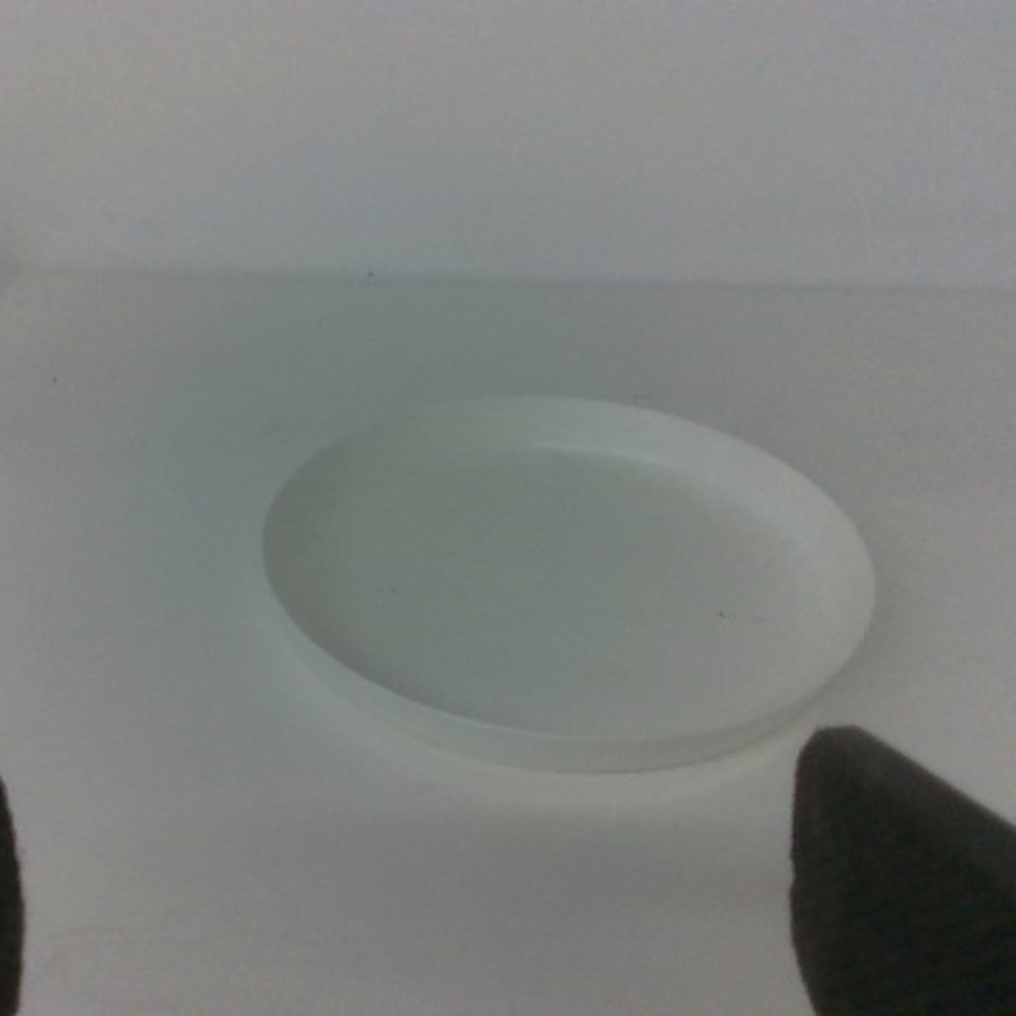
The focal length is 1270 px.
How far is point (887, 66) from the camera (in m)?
0.557
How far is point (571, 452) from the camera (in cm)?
46.9
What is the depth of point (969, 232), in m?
0.595
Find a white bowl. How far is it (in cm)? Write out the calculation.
Position in the image: (574, 582)
Edge pixels: (272, 584), (873, 584)
Apparent span = 873 - 272 = 601 px
Physical span ≈ 18.0 cm
Depth = focal length × physical span / apparent span = 1270 × 18.0 / 601 = 38.0 cm
